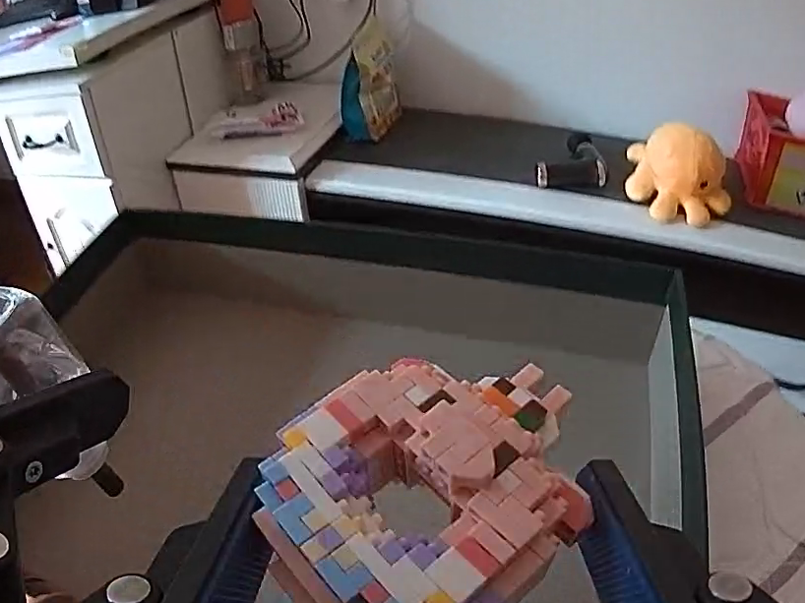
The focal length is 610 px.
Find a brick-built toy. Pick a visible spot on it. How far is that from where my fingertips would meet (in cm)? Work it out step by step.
Where the fingertips would meet: pixel (428, 487), depth ≈ 12.9 cm
Brick-built toy: pixel (415, 426), depth ≈ 10.4 cm
Ahead = object depth − fingertip depth = 10.4 − 12.9 = -2.5 cm
Right of the fingertips ≈ -0.2 cm
Down from the fingertips ≈ -1.8 cm
Straight-line distance = √(ahead² + right² + down²) = √((-2.5)² + (-0.2)² + (-1.8)²) = 3.1 cm
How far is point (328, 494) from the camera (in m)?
0.095
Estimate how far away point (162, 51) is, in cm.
99.5
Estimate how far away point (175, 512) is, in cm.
22.0
